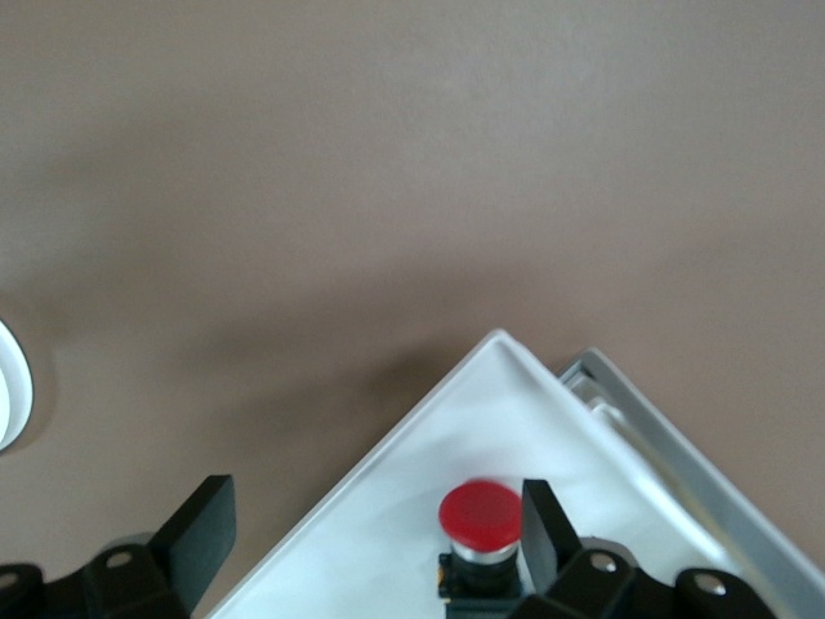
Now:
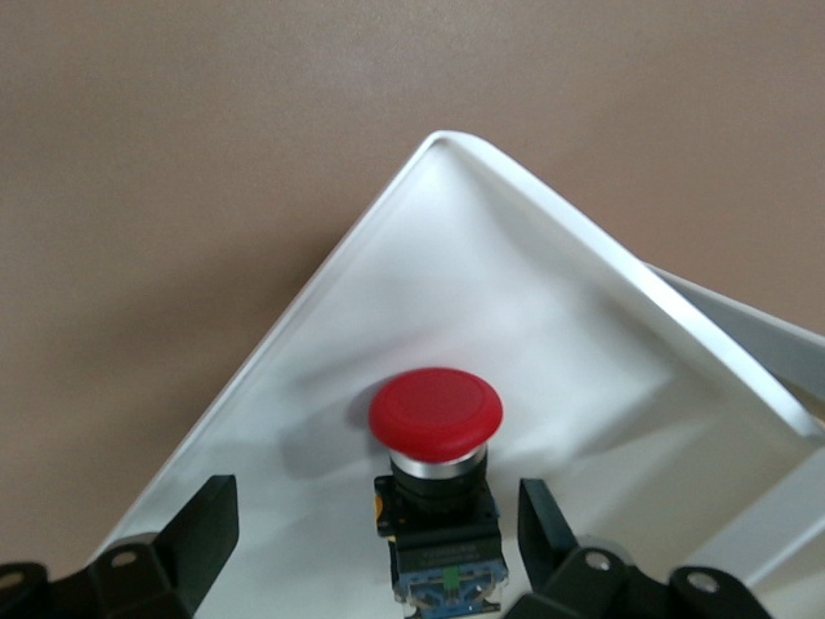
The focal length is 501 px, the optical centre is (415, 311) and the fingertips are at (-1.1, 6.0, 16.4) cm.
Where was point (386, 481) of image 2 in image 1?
[446, 558]
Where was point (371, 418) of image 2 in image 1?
[440, 513]
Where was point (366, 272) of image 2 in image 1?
[444, 416]
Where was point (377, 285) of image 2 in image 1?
[451, 424]
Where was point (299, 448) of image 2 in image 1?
[389, 524]
